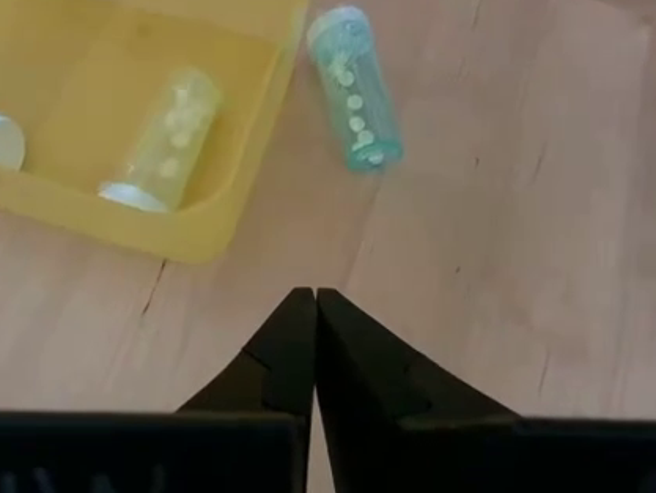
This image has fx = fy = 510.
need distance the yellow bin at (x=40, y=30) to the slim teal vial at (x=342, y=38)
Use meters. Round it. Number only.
0.14
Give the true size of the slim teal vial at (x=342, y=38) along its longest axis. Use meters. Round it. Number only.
0.07
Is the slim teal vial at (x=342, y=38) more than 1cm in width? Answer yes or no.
yes
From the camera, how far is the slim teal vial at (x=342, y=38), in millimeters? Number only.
213
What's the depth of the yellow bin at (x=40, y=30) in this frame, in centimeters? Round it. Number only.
24
